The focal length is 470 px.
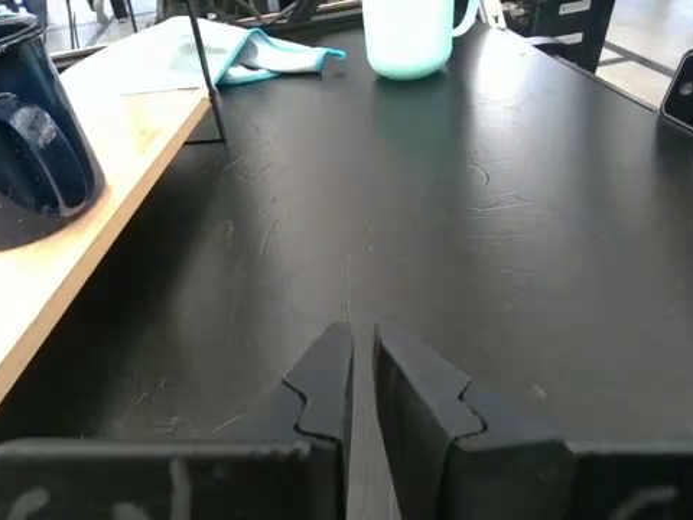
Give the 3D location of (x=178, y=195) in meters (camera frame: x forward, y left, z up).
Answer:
(0.348, 0.128, 0.049)

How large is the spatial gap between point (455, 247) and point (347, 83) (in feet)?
0.946

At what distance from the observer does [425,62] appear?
0.470 metres

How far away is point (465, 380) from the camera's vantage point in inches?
2.95

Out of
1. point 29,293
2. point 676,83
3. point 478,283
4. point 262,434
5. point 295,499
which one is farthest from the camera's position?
point 676,83

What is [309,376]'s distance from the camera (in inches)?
2.97

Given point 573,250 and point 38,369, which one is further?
point 573,250

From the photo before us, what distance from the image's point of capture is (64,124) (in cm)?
22.8

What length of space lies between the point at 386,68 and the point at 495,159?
189mm

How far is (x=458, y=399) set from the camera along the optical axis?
0.069 metres

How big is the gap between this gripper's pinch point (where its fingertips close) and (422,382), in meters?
0.036

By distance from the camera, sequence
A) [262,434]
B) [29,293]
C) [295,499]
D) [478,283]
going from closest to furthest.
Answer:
1. [295,499]
2. [262,434]
3. [29,293]
4. [478,283]

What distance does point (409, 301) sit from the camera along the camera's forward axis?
245mm

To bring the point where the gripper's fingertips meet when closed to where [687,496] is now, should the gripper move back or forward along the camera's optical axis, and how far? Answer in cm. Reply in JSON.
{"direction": "back", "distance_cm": 7.2}

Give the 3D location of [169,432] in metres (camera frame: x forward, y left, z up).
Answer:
(0.195, 0.076, -0.074)

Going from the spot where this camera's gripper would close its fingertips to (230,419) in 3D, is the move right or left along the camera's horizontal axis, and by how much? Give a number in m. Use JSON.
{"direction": "left", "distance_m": 0.054}

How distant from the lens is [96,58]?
1.767ft

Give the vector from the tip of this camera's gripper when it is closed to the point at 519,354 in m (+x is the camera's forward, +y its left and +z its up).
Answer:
(0.105, -0.074, -0.023)

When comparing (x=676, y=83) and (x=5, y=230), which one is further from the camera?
(x=676, y=83)

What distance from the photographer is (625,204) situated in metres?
0.295

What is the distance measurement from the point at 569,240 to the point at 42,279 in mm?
281

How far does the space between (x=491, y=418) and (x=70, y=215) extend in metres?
0.255

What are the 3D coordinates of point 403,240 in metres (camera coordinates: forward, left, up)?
(0.285, -0.034, 0.012)

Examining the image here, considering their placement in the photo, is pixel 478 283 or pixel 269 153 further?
pixel 269 153

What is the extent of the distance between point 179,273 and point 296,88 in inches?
11.41

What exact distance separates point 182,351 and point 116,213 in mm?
95

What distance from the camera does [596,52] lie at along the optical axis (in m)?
0.731
